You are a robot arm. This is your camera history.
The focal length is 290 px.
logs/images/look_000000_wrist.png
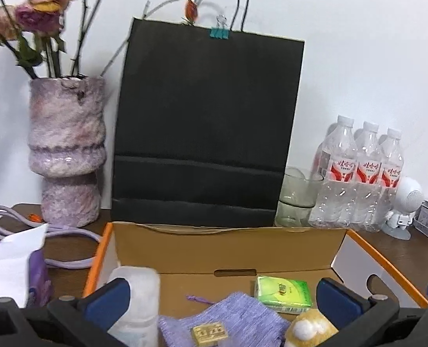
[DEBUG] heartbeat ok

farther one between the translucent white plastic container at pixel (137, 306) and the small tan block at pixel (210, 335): the small tan block
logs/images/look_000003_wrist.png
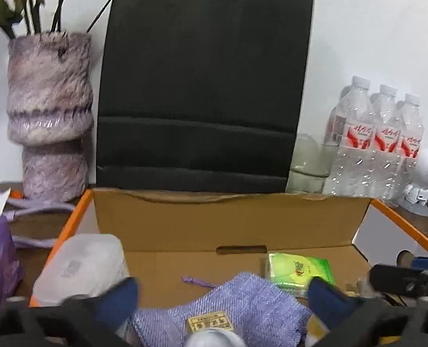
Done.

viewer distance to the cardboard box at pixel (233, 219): 30.1 cm
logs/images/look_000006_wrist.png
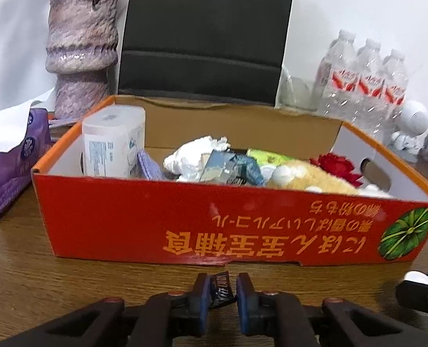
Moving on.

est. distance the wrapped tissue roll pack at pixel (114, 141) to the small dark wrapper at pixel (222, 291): 14.0 cm
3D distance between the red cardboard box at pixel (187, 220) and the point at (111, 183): 5.1 cm
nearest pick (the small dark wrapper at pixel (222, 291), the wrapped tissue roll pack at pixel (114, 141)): the small dark wrapper
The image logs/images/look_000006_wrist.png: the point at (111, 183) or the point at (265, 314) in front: the point at (265, 314)
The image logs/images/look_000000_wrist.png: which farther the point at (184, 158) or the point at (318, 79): the point at (318, 79)
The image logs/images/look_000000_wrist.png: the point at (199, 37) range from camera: 38.3 cm
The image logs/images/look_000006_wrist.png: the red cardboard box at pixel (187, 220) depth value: 17.9 cm
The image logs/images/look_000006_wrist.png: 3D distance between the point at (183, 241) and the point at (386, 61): 57.4 cm
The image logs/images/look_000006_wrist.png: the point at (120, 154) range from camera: 22.0 cm
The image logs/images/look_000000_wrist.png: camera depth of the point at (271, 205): 44.3 cm
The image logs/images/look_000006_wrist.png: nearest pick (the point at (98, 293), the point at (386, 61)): the point at (98, 293)
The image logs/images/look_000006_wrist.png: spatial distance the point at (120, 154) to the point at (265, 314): 16.9 cm
